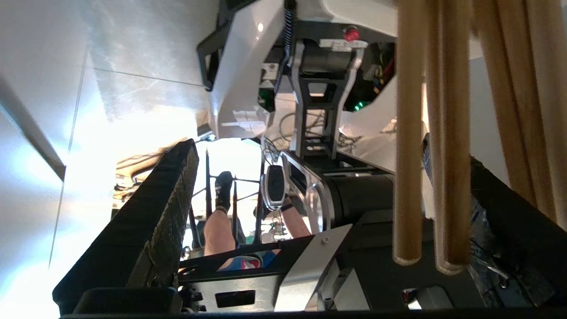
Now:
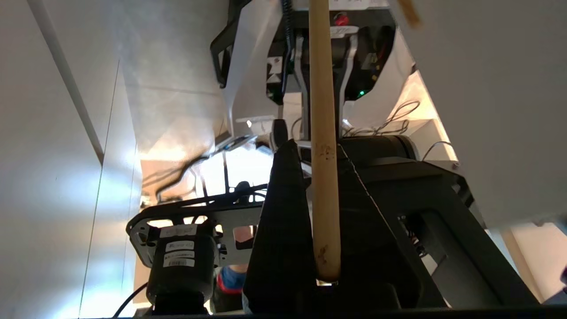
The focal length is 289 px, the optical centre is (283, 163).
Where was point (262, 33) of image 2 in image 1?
[258, 41]
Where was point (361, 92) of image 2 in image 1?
[360, 103]
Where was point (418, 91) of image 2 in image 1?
hidden
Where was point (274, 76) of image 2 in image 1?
[268, 82]
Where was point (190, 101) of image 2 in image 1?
[171, 90]
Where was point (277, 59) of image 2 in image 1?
[273, 65]
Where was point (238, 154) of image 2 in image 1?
[222, 143]
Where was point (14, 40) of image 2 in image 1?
out of view
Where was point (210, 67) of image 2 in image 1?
[195, 61]
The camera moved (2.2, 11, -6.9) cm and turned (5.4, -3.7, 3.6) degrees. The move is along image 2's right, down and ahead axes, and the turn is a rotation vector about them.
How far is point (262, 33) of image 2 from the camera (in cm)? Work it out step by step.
Same point in image 1: (258, 41)
Lens distortion: small
Without the rotation = (258, 41) rotated by (-5.4, 3.7, -3.6) degrees = (271, 74)
Disparity in y = 74 − 33 = 41 px
Pixels from centre = 74 − 163 = -89 px
Depth = (focal length × move down − pixels from centre × move ahead) ÷ disparity = (289 × 11 − (-89) × (-6.9)) ÷ 41 = (3179 − 614.1) ÷ 41 = 2564.9 ÷ 41 = 62.6 cm
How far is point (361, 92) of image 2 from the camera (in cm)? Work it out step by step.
Same point in image 1: (360, 103)
Lens distortion: small
Without the rotation = (360, 103) rotated by (-5.4, 3.7, -3.6) degrees = (376, 125)
Disparity in y = 125 − 92 = 33 px
Pixels from centre = 125 − 163 = -38 px
Depth = (focal length × move down − pixels from centre × move ahead) ÷ disparity = (289 × 11 − (-38) × (-6.9)) ÷ 33 = (3179 − 262.2) ÷ 33 = 2916.8 ÷ 33 = 88.4 cm
